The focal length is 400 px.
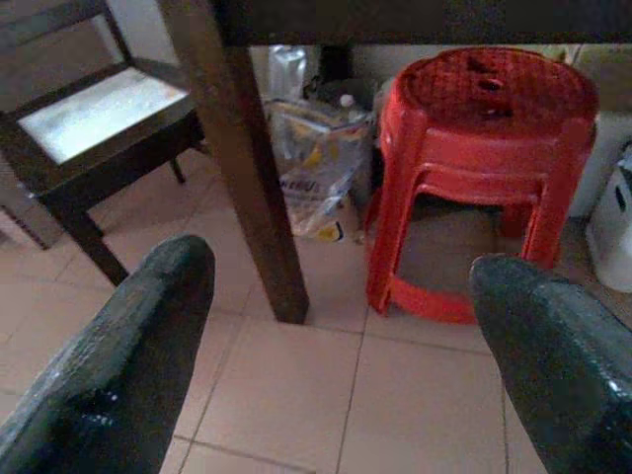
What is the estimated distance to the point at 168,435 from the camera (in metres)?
0.08

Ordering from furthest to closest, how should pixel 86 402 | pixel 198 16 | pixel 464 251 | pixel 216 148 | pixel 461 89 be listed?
pixel 464 251
pixel 461 89
pixel 216 148
pixel 198 16
pixel 86 402

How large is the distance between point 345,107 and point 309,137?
0.17 m

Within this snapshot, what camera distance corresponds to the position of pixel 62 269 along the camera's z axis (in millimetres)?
1077

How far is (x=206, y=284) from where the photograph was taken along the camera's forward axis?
9.3 cm

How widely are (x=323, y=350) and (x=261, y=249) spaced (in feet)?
0.93

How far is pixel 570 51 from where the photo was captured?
0.78 metres

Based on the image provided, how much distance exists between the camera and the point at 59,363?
5.9 centimetres

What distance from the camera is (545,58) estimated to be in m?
0.63

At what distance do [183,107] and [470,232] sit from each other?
720mm

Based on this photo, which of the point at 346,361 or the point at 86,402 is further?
the point at 346,361

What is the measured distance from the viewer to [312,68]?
94.9 centimetres

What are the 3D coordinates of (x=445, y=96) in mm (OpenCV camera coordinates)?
(188, -208, 590)

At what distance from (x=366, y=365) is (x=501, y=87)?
56.0 cm

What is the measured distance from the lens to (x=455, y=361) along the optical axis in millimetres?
807

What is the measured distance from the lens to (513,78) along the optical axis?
1.986 ft

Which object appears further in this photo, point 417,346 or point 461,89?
point 417,346

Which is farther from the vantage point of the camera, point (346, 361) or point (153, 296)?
point (346, 361)

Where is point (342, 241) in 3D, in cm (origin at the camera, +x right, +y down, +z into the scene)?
(6.1, 0.9, 102.2)

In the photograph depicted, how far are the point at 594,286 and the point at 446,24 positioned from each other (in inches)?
30.11

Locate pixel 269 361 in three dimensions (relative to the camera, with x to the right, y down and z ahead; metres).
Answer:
(-0.102, 0.260, 0.848)

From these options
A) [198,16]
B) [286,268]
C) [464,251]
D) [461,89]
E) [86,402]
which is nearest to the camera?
[86,402]

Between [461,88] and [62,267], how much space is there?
1061 millimetres
